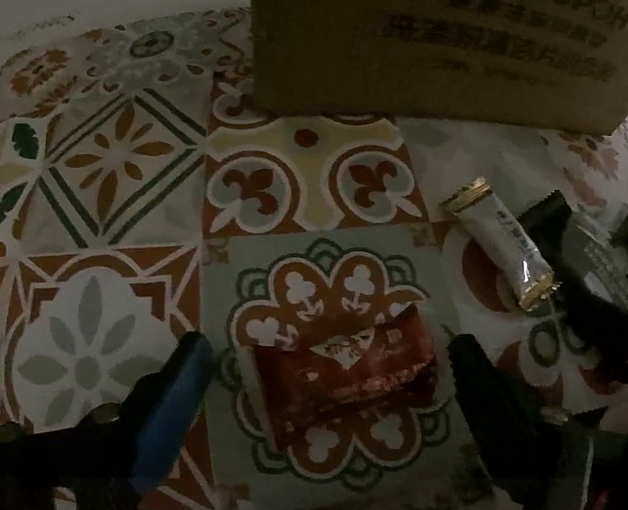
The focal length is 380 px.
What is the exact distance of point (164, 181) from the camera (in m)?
0.152

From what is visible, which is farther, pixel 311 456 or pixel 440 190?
pixel 440 190

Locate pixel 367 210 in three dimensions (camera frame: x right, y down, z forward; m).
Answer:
(0.021, -0.018, 0.151)

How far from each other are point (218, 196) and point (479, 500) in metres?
0.150

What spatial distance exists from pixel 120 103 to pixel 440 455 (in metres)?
0.216

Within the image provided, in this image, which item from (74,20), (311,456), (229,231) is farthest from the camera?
(74,20)

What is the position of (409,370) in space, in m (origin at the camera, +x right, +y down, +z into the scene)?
(0.028, 0.034, 0.106)

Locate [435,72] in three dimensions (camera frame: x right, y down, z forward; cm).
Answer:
(5.3, -8.0, 14.8)

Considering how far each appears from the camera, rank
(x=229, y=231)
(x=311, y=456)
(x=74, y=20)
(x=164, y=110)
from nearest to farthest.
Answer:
(x=311, y=456)
(x=229, y=231)
(x=164, y=110)
(x=74, y=20)

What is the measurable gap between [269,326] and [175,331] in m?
0.033

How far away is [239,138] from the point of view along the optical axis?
0.541 ft

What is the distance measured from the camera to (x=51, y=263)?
0.131 metres

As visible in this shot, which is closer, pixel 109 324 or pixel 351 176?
pixel 109 324

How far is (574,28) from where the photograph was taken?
11.8cm

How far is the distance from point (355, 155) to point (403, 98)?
0.037m

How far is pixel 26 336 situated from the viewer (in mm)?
116

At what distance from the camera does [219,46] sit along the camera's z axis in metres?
0.201

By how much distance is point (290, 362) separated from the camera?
110 millimetres

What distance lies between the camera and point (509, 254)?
0.135 meters

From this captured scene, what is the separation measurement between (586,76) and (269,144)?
0.548 feet

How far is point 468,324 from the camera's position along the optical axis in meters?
0.131

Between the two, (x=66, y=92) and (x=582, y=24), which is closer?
(x=582, y=24)

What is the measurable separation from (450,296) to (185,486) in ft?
0.374
